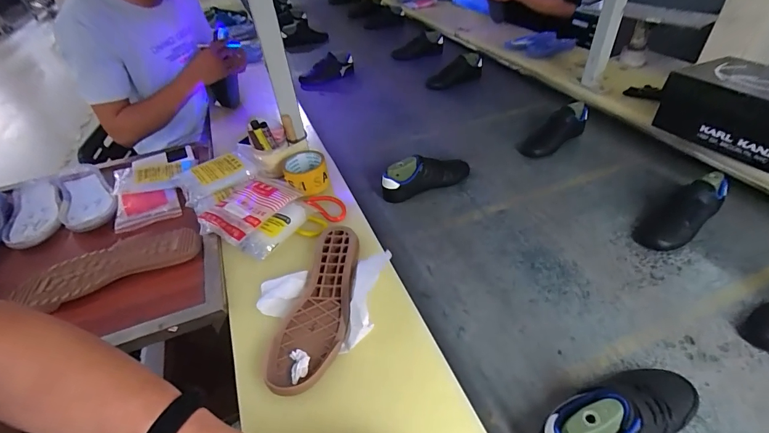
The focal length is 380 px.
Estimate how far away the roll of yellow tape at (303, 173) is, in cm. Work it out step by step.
Edges: (282, 172), (328, 172)
Actual size ≈ 9.8 cm
Apparent size = 328 - 282 = 46 px
Depth = focal length * actual size / apparent size = 380 * 9.8 / 46 = 81.0 cm
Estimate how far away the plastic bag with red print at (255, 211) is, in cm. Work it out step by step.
Edges: (198, 220), (302, 194)
Actual size ≈ 21.0 cm
Apparent size = sqrt((302 - 198)^2 + (220 - 194)^2) = 107 px
Depth = focal length * actual size / apparent size = 380 * 21.0 / 107 = 74.6 cm
